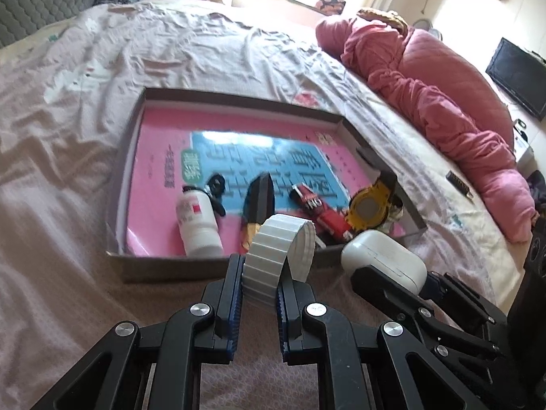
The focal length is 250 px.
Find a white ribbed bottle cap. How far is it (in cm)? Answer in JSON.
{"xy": [279, 247], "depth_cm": 10.2}
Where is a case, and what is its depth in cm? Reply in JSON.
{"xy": [384, 261], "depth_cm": 12.1}
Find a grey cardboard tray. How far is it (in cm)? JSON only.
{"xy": [169, 267], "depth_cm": 13.8}
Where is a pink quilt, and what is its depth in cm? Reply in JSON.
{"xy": [446, 90], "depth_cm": 67.0}
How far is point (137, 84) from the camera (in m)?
0.32
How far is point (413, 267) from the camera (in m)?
0.11
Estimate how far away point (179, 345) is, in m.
0.06
